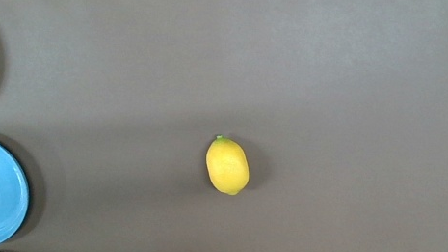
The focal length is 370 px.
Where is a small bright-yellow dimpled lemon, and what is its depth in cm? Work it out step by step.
Position in the image: (225, 158)
Edges: (219, 135), (234, 194)
Apparent size = √((234 - 219)² + (194 - 135)²) = 61 px
True size ≈ 9.2 cm
Distance = focal length × true size / apparent size = 370 × 9.2 / 61 = 55.8 cm
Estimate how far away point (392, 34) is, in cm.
56.3
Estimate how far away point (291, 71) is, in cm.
57.8
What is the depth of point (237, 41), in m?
0.574
